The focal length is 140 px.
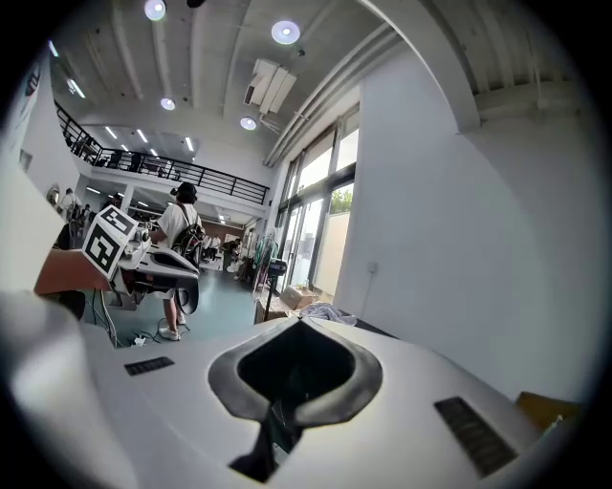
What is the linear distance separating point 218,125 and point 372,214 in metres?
6.071

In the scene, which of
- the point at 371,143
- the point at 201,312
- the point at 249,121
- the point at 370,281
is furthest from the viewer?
the point at 249,121

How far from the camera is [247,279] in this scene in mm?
4604

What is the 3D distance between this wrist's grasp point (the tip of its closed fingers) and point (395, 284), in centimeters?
116.3

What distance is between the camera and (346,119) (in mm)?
2573

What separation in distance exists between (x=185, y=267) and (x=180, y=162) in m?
6.094

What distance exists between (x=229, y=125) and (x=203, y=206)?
10.656 feet

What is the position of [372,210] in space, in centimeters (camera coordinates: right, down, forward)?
(67.3, -33.2, 131.9)

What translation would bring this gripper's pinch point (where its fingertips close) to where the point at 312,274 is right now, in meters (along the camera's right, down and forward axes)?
(0.151, 0.484, 2.394)

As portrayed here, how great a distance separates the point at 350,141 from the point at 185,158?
17.874ft

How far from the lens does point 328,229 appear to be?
244.6 cm

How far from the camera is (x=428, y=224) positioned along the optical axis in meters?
0.838

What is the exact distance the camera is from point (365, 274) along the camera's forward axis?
125.1 centimetres

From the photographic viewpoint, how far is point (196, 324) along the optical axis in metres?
1.530

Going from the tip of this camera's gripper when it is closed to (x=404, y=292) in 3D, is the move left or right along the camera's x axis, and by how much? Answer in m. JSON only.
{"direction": "right", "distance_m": 0.746}

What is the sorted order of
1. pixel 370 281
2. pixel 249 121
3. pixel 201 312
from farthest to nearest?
pixel 249 121, pixel 201 312, pixel 370 281

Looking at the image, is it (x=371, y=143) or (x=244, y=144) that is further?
(x=244, y=144)

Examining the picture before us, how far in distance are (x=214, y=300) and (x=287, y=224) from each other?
2.526 meters

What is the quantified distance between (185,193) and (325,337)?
1728 mm

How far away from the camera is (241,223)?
18.946 ft

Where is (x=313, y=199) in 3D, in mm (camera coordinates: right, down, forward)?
(194, -964, 2986)

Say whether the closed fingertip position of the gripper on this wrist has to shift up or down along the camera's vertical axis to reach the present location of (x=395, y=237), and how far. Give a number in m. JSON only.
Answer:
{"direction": "up", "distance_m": 0.110}

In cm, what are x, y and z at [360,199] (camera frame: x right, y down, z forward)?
(61.4, -49.6, 148.3)

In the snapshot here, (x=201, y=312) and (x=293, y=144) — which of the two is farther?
(x=293, y=144)

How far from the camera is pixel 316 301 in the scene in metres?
1.964

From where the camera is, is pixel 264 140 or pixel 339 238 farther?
pixel 264 140

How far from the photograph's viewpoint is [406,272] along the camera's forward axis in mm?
927
